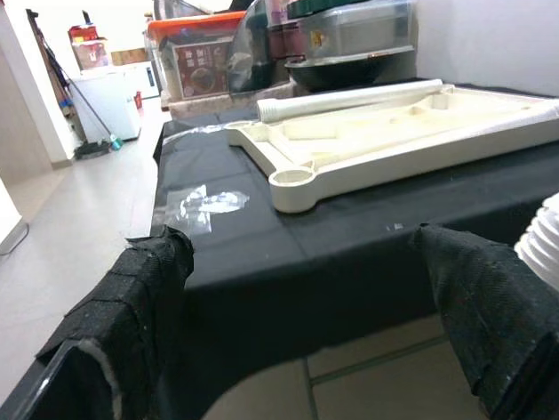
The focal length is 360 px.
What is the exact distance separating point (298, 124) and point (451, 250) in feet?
2.037

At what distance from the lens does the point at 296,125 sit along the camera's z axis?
682mm

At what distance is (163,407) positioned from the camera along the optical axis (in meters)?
0.300

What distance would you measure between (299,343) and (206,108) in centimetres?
119.6

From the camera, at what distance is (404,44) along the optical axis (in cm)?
114.2

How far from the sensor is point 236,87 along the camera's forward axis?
1.387 metres

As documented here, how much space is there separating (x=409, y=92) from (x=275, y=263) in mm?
564

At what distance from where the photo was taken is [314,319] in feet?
1.042

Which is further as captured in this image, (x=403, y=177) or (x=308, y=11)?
(x=308, y=11)

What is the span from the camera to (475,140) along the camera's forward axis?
0.462 m

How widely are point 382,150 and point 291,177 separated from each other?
4.99 inches

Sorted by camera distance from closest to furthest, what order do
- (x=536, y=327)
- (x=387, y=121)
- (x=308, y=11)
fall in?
(x=536, y=327) → (x=387, y=121) → (x=308, y=11)

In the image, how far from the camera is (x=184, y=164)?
2.116ft

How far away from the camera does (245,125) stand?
0.746 m

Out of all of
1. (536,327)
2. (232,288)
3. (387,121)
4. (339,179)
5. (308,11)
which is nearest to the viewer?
(536,327)

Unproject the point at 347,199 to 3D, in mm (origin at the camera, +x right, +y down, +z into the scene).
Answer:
(81, -12, 430)

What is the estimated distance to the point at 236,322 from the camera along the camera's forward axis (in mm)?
304

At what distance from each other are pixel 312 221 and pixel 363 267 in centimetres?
9.1

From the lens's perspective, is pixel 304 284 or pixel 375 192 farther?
pixel 375 192

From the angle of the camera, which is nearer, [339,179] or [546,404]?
[546,404]

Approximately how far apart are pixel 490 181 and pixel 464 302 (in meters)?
0.409

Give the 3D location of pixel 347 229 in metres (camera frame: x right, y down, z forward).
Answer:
(0.070, 0.019, 0.370)

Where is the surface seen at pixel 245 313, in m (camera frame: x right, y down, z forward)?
(-0.028, 0.086, 0.304)
